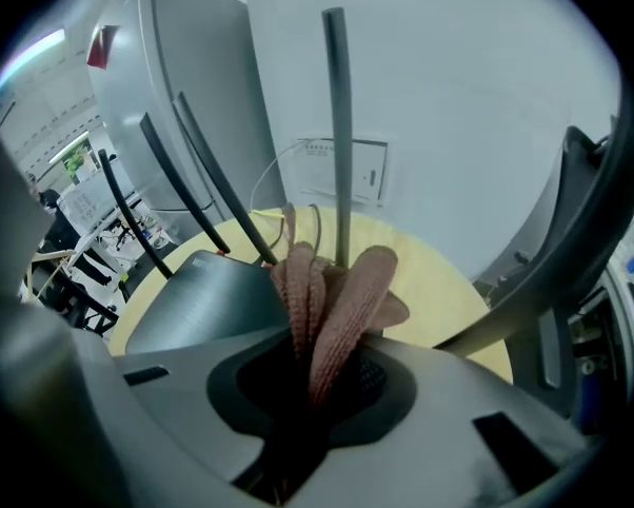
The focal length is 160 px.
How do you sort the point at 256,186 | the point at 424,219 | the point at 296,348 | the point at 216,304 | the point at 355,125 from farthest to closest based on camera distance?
the point at 256,186 → the point at 424,219 → the point at 355,125 → the point at 216,304 → the point at 296,348

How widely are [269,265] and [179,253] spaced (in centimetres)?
24.4

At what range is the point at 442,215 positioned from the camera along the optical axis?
41.6cm

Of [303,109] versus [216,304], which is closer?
[216,304]

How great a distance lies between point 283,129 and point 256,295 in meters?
0.549

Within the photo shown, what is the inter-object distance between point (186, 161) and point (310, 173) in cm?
39.6

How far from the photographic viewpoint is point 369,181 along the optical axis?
1.441 feet

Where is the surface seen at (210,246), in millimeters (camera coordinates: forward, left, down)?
(266, 202, -13)

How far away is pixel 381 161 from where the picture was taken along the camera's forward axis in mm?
384

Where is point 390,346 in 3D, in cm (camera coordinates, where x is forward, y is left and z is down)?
(6.8, -3.6, 4.6)

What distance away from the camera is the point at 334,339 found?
73mm

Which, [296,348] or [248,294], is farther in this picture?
[248,294]

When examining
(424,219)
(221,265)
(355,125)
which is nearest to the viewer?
(221,265)

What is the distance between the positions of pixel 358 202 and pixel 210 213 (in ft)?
1.674

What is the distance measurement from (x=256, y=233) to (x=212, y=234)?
0.078 metres

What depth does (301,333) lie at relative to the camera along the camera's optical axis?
0.082 metres

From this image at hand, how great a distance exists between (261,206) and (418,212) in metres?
0.681

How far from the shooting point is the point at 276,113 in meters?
0.405

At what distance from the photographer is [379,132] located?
13.31 inches

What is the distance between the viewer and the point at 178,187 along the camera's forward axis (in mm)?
132

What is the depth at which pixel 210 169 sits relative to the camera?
4.20 inches

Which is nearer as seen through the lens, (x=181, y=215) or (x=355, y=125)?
(x=355, y=125)

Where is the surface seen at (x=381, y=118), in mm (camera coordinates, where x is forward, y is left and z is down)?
(309, -167, -344)
